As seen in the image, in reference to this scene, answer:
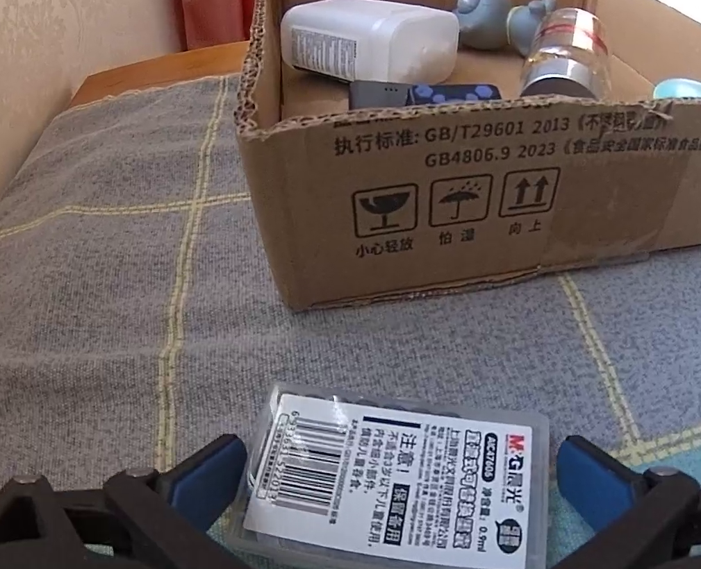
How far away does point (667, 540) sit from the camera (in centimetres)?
6.6

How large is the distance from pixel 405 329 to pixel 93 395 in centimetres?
11.7

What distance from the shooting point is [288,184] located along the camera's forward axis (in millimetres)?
145

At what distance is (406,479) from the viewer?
13.6cm

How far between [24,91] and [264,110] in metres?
0.268

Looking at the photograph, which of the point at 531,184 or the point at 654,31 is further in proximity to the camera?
the point at 654,31

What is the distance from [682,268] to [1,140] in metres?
0.401

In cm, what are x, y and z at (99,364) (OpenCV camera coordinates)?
(-9.3, 2.8, 17.4)

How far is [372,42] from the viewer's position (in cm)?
23.7

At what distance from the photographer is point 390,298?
0.616 feet

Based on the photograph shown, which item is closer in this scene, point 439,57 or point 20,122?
point 439,57

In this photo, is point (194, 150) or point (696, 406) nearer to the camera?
point (696, 406)

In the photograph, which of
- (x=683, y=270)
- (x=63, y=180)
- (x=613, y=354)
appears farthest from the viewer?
(x=63, y=180)

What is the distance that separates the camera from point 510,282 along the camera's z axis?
0.192 m

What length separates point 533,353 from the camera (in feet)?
0.563

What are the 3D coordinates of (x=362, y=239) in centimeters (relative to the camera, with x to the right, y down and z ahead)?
(0.4, -1.4, 16.5)

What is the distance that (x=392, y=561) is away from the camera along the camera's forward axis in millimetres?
121

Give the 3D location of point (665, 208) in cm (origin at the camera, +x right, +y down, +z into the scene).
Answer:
(12.1, -3.1, 17.2)

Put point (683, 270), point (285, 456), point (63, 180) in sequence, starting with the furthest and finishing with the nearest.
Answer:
point (63, 180) → point (683, 270) → point (285, 456)

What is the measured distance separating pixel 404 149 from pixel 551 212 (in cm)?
6.1

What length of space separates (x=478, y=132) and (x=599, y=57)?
13.1cm

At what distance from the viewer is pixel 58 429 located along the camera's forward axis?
6.32 inches

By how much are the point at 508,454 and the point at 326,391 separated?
0.062 meters
